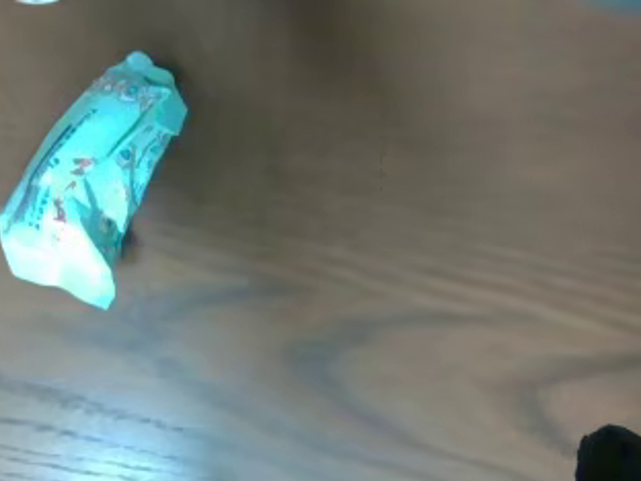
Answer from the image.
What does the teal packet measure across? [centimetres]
5.1 cm
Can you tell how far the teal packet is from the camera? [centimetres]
28.1 cm
